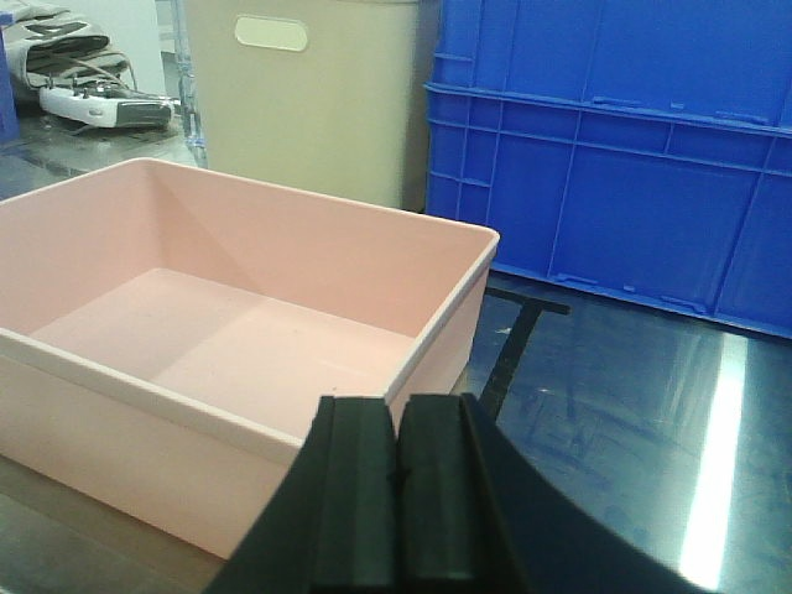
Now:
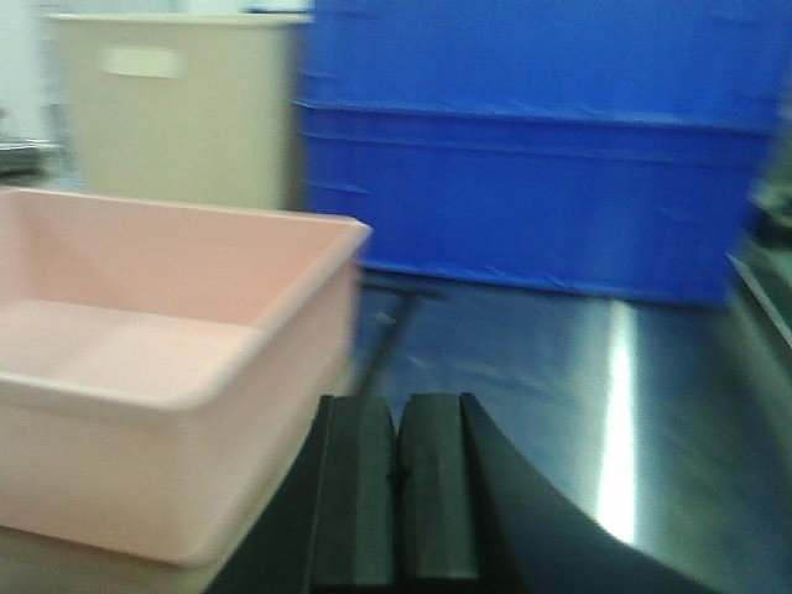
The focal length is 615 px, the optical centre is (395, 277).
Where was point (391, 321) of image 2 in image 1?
[510, 333]
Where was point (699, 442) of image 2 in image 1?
out of view
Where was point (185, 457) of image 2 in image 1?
hidden
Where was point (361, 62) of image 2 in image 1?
[502, 46]
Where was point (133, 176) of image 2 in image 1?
[251, 151]
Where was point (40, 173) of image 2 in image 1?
[163, 129]
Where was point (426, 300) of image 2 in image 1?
[545, 311]
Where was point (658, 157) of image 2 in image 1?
out of view
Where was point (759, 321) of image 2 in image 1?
out of view
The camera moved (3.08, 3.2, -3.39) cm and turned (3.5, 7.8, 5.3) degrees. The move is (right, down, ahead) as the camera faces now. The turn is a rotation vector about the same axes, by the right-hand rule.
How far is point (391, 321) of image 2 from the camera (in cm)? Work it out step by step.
Same point in image 1: (510, 333)
Lens distortion: small
Without the rotation = (510, 333) rotated by (-3.5, -7.8, -5.3) degrees = (432, 363)
Disparity in y = 363 - 321 = 42 px
Pixels from centre = 363 - 277 = 86 px
Depth = (focal length × move down - pixels from centre × move ahead) / disparity = (615 × 3.2 - 86 × (-3.39)) / 42 = (1968 - (-291.54)) / 42 = 2259.54 / 42 = 53.8 cm
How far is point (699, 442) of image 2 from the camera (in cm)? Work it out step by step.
Same point in image 1: out of view, so can't triangulate
Depth by eye ≈ 39.0 cm
